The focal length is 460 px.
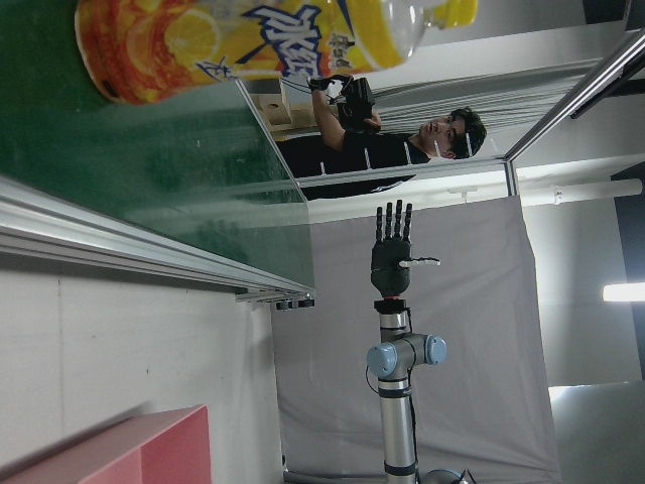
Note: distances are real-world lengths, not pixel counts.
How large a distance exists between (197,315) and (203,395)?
6.42 inches

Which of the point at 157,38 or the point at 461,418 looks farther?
the point at 461,418

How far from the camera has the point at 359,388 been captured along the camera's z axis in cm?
164.1

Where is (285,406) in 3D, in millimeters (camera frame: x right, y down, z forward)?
(-137, 593, 1671)

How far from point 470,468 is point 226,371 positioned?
3.183 feet

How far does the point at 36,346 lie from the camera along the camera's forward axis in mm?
487

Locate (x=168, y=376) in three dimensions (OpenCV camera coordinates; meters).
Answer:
(-0.266, 0.231, 0.798)

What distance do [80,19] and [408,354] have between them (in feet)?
3.506

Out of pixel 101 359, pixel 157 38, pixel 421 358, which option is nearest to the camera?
pixel 157 38

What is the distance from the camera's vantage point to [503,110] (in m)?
2.822

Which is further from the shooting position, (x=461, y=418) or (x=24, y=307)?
(x=461, y=418)

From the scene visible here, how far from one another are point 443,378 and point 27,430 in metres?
1.383

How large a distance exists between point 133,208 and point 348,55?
0.539 ft

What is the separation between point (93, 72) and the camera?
0.257 meters

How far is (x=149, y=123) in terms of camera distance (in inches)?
13.24

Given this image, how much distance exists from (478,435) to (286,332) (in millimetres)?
745

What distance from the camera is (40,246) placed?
0.792ft

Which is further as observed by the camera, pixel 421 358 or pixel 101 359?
pixel 421 358

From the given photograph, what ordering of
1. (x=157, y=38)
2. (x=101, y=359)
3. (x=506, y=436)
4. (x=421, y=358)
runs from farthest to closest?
(x=506, y=436), (x=421, y=358), (x=101, y=359), (x=157, y=38)

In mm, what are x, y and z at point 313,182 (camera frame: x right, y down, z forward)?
(-38, -226, 1755)

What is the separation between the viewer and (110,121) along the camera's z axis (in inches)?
11.03

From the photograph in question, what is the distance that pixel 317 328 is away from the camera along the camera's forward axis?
1.687m

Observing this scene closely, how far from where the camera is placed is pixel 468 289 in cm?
164.5
